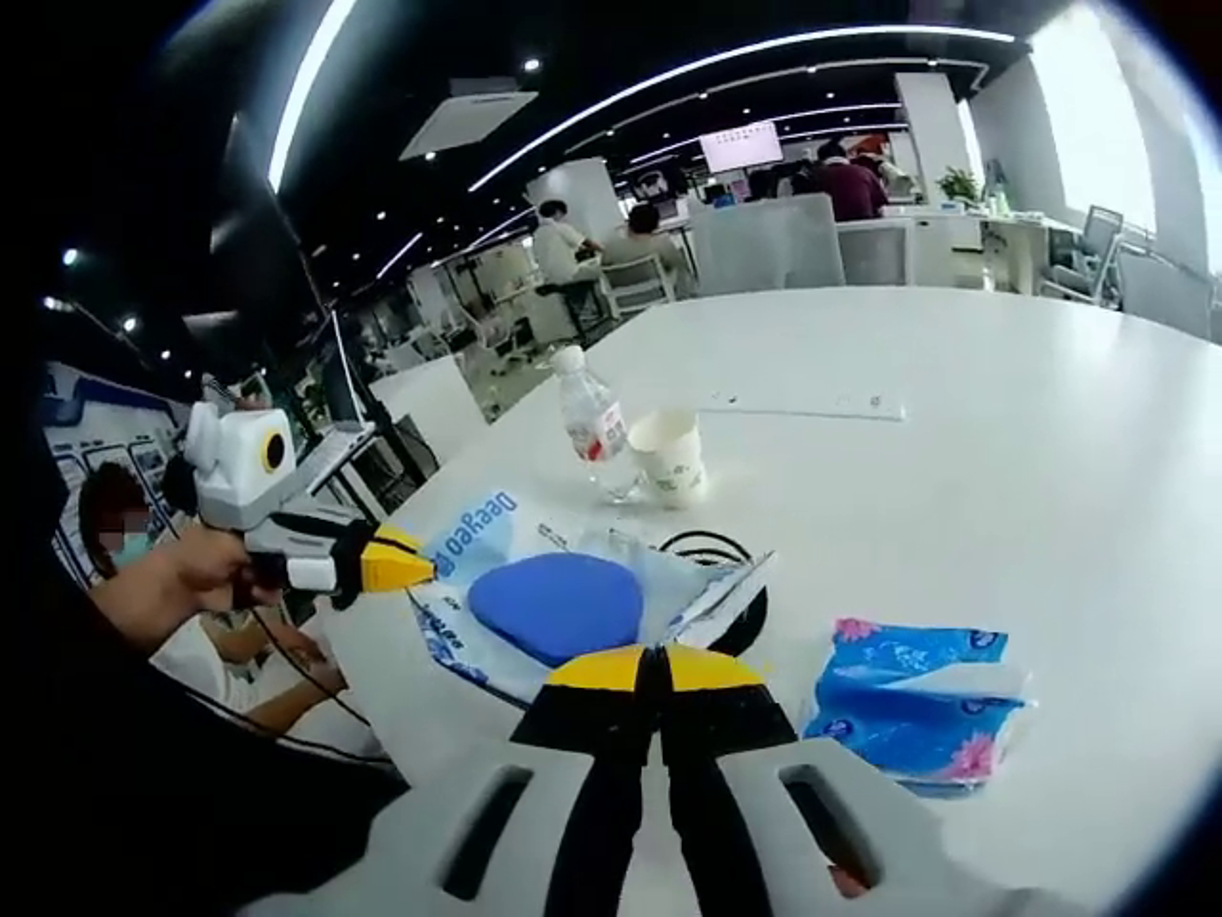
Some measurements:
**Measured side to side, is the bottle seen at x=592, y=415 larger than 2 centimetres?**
yes

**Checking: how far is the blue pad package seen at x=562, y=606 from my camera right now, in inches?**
7.7 inches

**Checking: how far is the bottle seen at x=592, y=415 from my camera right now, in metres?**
0.403 metres

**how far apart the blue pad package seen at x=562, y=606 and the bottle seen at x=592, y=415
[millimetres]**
242 millimetres

